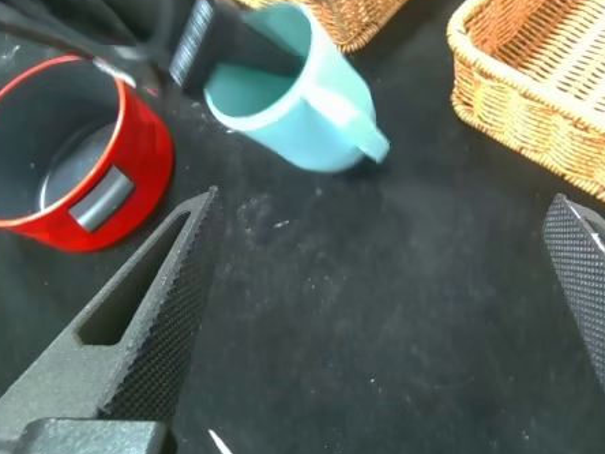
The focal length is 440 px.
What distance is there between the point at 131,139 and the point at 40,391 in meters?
0.286

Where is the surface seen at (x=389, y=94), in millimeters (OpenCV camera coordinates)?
(68, -103, 339)

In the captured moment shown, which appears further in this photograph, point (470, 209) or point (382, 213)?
point (382, 213)

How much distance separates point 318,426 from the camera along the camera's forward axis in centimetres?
26.8

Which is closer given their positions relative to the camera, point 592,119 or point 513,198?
point 592,119

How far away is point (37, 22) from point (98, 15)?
28 mm

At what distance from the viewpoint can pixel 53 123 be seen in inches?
16.50

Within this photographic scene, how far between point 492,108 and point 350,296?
153mm

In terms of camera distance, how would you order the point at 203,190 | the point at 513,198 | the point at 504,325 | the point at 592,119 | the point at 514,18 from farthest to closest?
1. the point at 203,190
2. the point at 514,18
3. the point at 513,198
4. the point at 504,325
5. the point at 592,119

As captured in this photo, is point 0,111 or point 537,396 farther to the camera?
point 0,111

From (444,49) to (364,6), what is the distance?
7.1cm

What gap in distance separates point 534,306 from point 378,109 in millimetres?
182

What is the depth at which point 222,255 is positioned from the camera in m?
0.337

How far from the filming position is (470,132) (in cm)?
30.3

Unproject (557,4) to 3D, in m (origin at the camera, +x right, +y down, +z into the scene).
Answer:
(0.192, -0.168, 0.312)

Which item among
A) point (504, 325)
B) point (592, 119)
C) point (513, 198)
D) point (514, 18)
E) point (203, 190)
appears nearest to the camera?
point (592, 119)

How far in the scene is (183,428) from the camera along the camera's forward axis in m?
0.298

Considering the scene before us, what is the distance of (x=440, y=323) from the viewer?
264 mm

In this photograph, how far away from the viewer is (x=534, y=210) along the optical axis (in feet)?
0.878

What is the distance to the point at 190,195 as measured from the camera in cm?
36.8

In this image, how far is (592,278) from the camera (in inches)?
3.69

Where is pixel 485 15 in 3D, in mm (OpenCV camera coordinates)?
(117, -135, 271)

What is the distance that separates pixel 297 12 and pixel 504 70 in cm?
12.3
